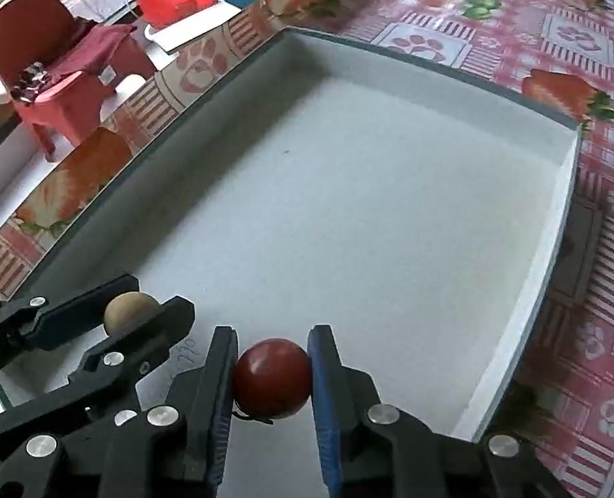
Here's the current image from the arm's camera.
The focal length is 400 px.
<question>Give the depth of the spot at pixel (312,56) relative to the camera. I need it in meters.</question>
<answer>About 0.265 meters.</answer>
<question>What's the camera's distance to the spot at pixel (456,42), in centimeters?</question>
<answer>About 28.5 centimeters.</answer>
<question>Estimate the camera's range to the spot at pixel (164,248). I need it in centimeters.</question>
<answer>Somewhere near 21.2 centimeters.</answer>
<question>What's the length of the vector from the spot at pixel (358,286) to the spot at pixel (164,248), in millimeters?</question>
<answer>Looks like 107 millimeters.</answer>
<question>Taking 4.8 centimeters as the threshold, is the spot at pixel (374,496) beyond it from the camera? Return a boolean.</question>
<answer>True</answer>
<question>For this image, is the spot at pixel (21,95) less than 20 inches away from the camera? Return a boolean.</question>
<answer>False</answer>
